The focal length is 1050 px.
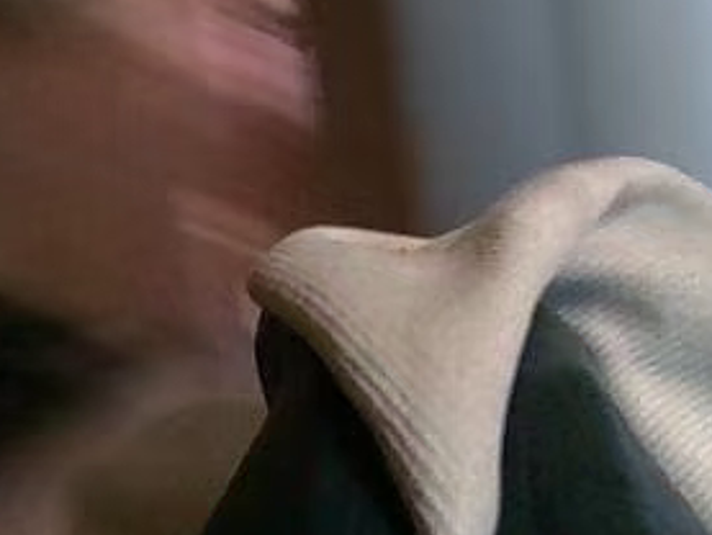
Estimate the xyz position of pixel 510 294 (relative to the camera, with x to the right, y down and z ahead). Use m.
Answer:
(0.011, 0.002, 0.073)

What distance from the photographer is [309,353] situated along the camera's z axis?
72mm

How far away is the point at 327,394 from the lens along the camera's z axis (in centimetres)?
6.9

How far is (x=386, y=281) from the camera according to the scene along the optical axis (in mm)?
74

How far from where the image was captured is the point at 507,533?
0.062 meters

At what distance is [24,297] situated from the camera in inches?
31.11

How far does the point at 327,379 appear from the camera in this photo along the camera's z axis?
0.070 m

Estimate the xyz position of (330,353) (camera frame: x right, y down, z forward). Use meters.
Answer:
(-0.002, 0.006, 0.069)

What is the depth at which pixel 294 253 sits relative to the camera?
0.257 ft

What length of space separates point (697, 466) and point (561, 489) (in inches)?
1.12

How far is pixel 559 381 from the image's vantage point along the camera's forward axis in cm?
7.0

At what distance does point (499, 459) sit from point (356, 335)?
0.012 meters

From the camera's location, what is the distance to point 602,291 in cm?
8.8

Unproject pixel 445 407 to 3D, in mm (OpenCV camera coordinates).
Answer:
(5, 9, 64)
